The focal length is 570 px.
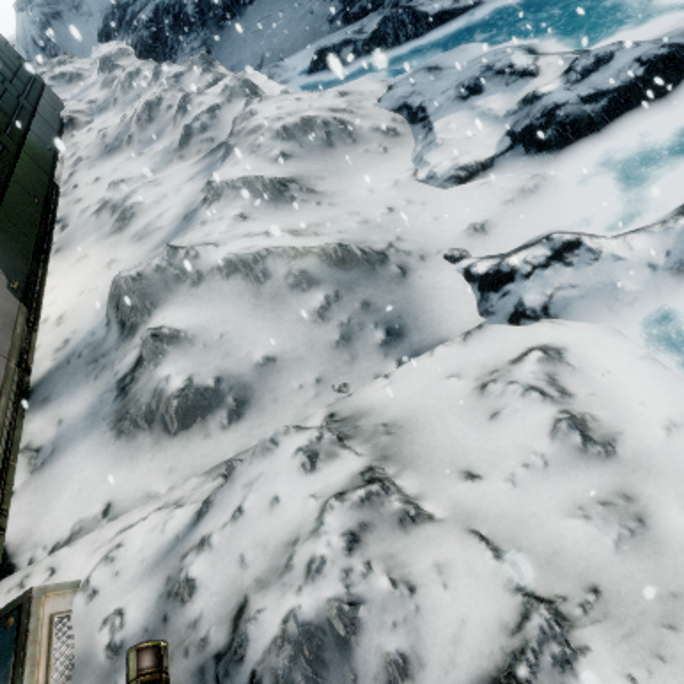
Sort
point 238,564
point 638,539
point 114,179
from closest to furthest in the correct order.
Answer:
point 638,539, point 238,564, point 114,179

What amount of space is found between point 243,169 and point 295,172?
885 mm

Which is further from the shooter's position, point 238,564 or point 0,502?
point 0,502

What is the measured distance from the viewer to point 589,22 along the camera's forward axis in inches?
356

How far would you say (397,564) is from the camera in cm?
337

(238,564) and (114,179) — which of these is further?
(114,179)

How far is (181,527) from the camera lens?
15.1 ft

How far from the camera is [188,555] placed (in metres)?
4.19

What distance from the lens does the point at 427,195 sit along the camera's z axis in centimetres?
730

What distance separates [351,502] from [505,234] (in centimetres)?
390

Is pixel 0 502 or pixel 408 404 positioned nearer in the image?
pixel 408 404

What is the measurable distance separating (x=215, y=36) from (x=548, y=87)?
13636 millimetres

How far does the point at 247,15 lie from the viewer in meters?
17.2

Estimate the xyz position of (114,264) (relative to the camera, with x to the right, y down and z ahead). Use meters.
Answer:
(-3.38, -1.17, 8.88)

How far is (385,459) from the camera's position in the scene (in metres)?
4.23

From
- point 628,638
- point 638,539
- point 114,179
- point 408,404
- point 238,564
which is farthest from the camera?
point 114,179

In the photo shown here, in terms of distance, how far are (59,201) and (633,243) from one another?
11720 mm

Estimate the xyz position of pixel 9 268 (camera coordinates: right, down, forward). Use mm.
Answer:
(-4929, -1117, 8990)

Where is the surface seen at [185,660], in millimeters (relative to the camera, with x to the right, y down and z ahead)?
(-965, 1993, 3733)

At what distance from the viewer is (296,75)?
1379cm

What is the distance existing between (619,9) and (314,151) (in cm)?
548

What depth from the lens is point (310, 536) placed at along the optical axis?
3566 mm

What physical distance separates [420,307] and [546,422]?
2209 millimetres
